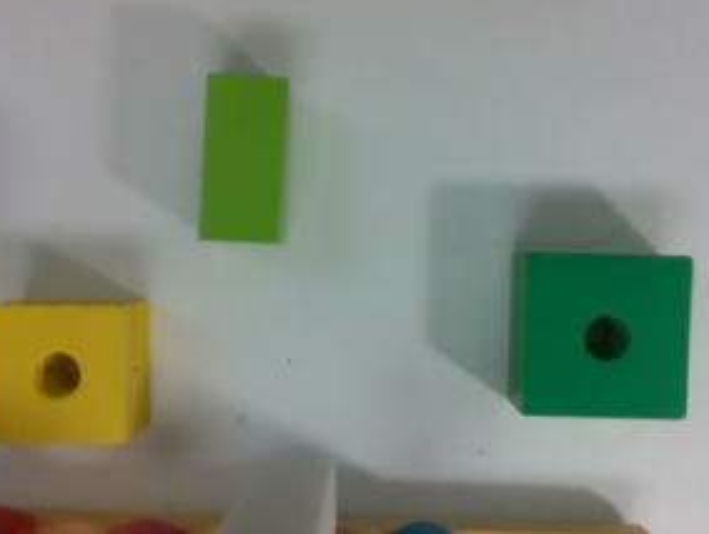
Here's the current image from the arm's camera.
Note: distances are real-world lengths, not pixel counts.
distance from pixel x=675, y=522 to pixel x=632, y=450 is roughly 35 mm
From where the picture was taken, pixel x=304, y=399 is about 310 mm away.
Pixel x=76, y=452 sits 311 mm from the camera.
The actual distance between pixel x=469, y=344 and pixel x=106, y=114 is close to 170 mm.
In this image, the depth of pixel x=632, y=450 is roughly 310 mm.
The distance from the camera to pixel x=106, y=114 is 307 mm.
